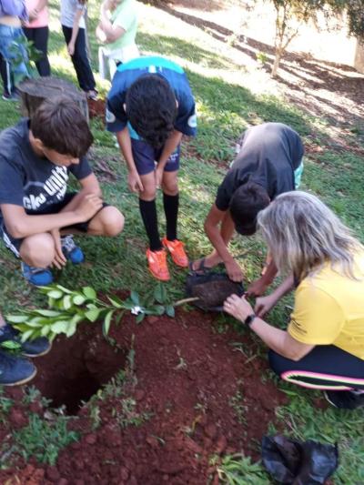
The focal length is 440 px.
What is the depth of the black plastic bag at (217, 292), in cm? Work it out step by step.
Edges: (185, 290), (244, 290)
True size ≈ 34.6 cm
Size in the image = 244 − 185 = 59 px
Depth = focal length × true size ÷ size in the image = 440 × 34.6 ÷ 59 = 258.0 cm
